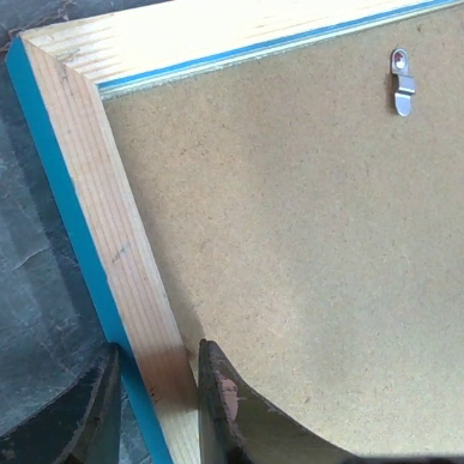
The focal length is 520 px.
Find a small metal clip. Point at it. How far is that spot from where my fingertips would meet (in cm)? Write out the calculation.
Where the fingertips would meet: pixel (159, 354), depth ≈ 14.9 cm
Small metal clip: pixel (399, 59), depth ≈ 17.9 cm
Forward = object depth − fingertip depth = 17.9 − 14.9 = 3.0 cm
Right of the fingertips ≈ 8.3 cm
Down from the fingertips ≈ -9.9 cm
Straight-line distance = √(forward² + right² + down²) = √(3.0² + 8.3² + (-9.9)²) = 13.3 cm
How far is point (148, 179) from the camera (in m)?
0.143
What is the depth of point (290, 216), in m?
0.164
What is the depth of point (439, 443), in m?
0.199
